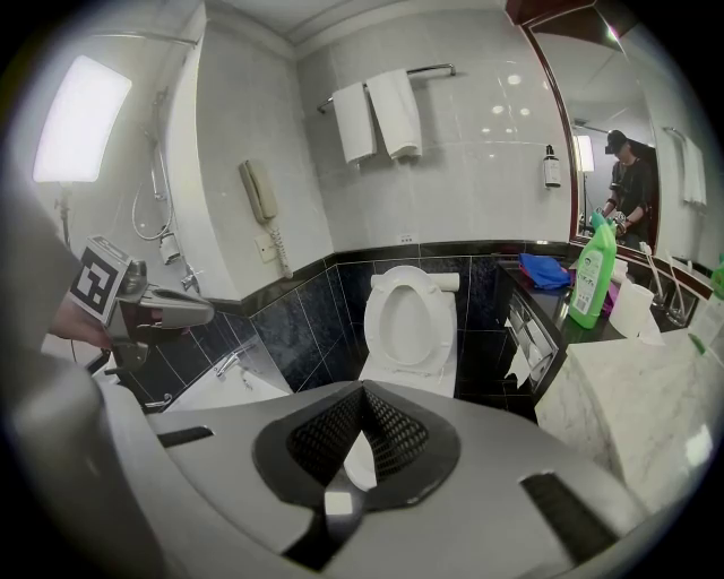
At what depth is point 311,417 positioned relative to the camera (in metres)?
0.061

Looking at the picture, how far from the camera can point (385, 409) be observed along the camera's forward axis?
77mm

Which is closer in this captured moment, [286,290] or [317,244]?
[286,290]

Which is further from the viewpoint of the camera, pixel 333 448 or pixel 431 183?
pixel 431 183

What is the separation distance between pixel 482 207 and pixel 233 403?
156.0 centimetres

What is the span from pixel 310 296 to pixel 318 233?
320mm

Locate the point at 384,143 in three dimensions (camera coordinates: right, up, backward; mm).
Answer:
(88, 639, -599)

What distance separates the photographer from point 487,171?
50.9 cm

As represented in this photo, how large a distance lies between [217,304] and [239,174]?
0.481 meters

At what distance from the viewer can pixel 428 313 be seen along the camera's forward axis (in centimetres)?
60.7

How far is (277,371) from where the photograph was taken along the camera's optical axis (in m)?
0.603

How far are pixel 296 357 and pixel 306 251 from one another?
475 millimetres

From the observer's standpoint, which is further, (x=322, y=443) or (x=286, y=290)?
(x=286, y=290)

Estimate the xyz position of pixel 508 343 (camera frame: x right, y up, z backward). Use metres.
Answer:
(0.817, -0.296, -0.772)

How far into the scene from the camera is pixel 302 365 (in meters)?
0.712

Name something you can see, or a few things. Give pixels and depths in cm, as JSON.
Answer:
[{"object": "raised seat", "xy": [372, 322], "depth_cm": 69.3}]

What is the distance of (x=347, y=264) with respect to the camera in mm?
938

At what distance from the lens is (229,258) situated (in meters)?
0.433
